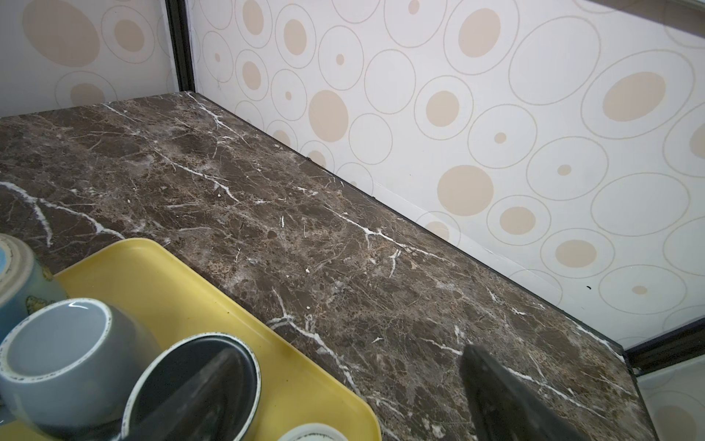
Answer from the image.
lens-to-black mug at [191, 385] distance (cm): 7.1
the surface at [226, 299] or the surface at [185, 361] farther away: surface at [226, 299]
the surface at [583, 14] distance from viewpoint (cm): 32.3
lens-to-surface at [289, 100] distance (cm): 59.1
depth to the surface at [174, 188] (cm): 41.5
